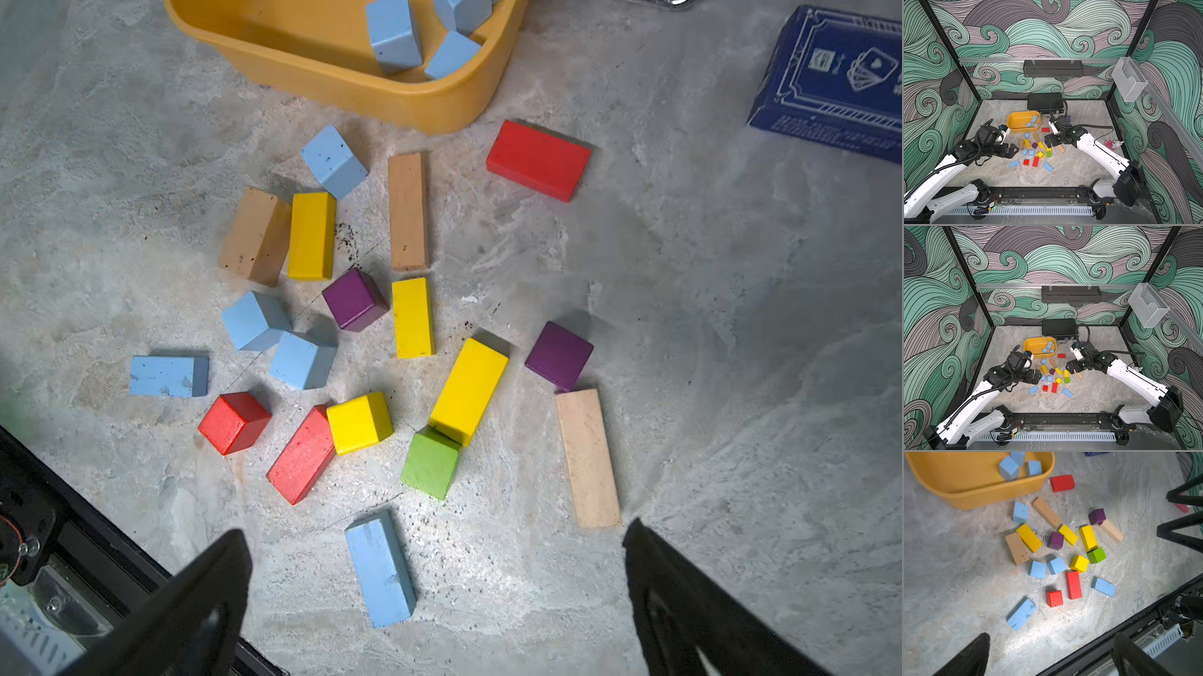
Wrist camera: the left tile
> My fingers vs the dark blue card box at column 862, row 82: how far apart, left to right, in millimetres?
Right by 234 millimetres
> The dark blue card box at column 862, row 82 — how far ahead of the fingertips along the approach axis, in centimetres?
18 centimetres
